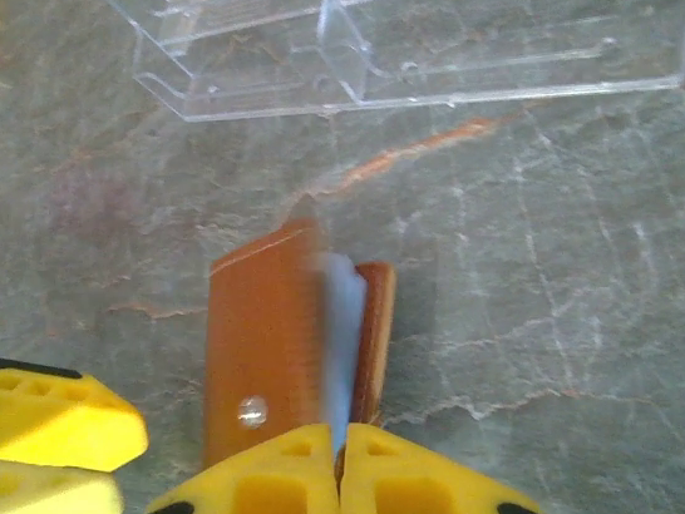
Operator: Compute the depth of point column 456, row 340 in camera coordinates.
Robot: 14.3 cm
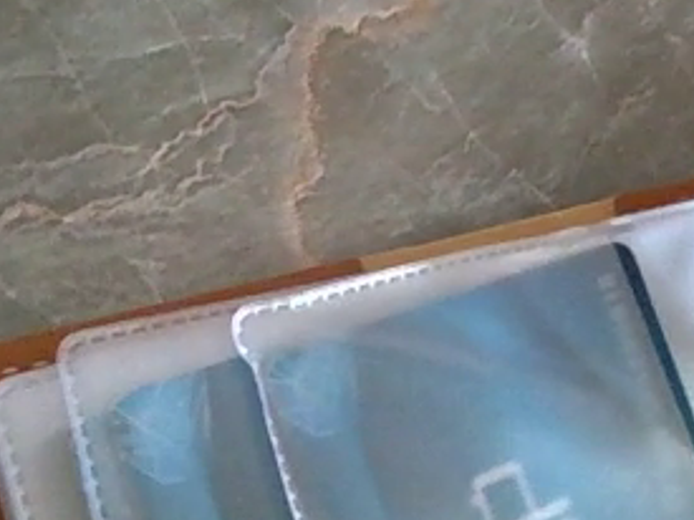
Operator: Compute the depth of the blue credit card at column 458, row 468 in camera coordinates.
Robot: 11.7 cm
